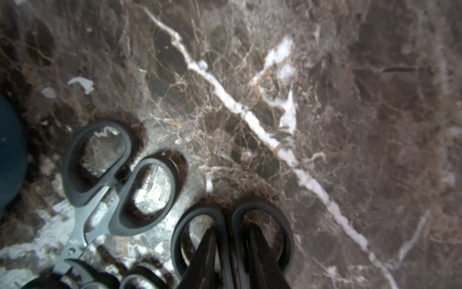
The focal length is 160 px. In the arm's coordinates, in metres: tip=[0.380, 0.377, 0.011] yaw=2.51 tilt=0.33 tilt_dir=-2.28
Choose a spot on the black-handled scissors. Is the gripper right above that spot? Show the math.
Black-handled scissors: at (282, 233)
Spot straight below the gripper: (230, 237)
Offset right in the picture ≈ 0.032 m
Offset up in the picture ≈ 0.001 m
Picture right, in the arm's axes = (cos(yaw), sin(yaw)) = (cos(2.51), sin(2.51)) = (-0.807, 0.590)
Picture up, in the arm's axes = (-sin(yaw), cos(yaw)) = (-0.590, -0.807)
Move = offset right × picture right + offset up × picture up = 0.032 × (-0.807, 0.590) + 0.001 × (-0.590, -0.807) = (-0.026, 0.018) m
New position = tip + move = (0.380, 0.377) + (-0.026, 0.018) = (0.354, 0.395) m
Distance to move = √((-0.026)² + 0.018²) = 0.032 m
Lined up (within 0.02 m)? 0.032 ≥ 0.02, so no
